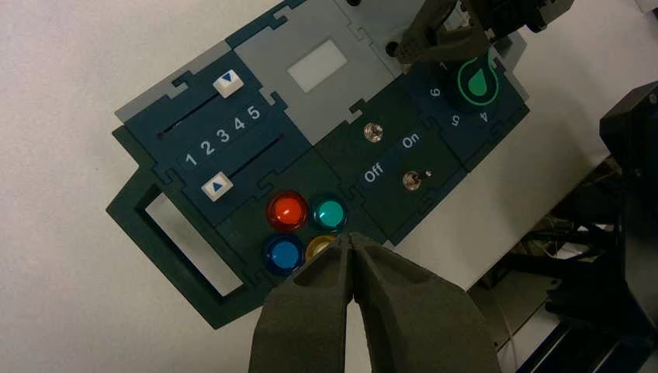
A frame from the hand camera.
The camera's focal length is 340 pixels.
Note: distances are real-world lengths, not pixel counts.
The vector from the point at 150,172 to the point at 426,141 has a length of 0.224 m.
Measured from the camera, the farther of the point at 426,141 and the point at 150,172 is the point at 426,141.
The scene depth at the point at 254,95 is 0.263 m.
